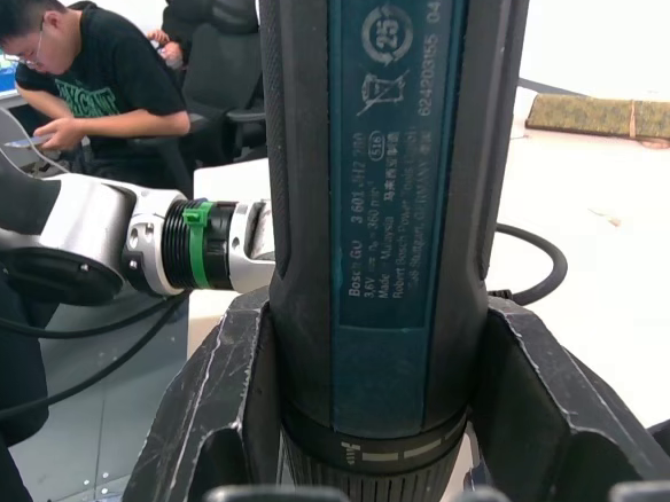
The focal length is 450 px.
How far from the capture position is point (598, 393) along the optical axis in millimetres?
60

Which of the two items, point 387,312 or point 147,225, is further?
point 147,225

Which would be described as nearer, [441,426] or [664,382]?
[441,426]

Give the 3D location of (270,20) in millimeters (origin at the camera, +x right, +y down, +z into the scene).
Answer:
(-8, -30, 58)

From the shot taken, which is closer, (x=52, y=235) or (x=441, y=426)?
(x=441, y=426)

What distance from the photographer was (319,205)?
0.061 m

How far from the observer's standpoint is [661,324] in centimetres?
29.6

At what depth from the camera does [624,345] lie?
0.284 meters

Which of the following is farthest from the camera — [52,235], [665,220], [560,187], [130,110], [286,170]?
[130,110]

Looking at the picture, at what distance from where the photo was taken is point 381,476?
0.254 feet

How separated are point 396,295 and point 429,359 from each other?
0.50 inches

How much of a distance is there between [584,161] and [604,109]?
12.6 cm

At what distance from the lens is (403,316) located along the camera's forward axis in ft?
0.213

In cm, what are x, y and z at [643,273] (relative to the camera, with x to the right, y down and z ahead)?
(24.0, 1.7, 34.5)

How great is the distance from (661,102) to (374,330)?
0.705m

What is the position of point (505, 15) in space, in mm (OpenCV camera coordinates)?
(21, -29, 55)

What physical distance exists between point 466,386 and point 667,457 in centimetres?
2.9

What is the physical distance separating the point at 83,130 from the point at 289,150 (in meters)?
1.377

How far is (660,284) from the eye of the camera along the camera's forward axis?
13.03 inches

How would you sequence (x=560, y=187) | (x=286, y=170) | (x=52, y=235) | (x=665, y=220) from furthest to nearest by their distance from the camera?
(x=560, y=187) → (x=665, y=220) → (x=52, y=235) → (x=286, y=170)

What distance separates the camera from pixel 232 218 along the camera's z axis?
26.2 cm

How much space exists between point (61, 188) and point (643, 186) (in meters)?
0.535

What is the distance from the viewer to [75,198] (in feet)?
0.847
